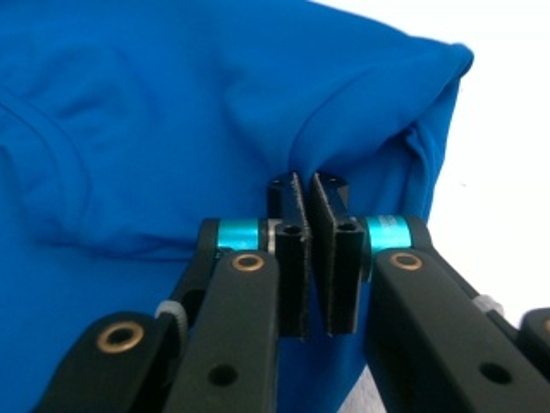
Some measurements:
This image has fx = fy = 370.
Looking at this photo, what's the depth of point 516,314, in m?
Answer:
0.102m
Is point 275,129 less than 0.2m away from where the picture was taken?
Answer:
yes
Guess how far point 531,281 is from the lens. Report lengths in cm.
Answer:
10.6cm
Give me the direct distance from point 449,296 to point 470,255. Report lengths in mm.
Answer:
57mm
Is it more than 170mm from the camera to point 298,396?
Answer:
no
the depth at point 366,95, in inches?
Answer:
4.3in
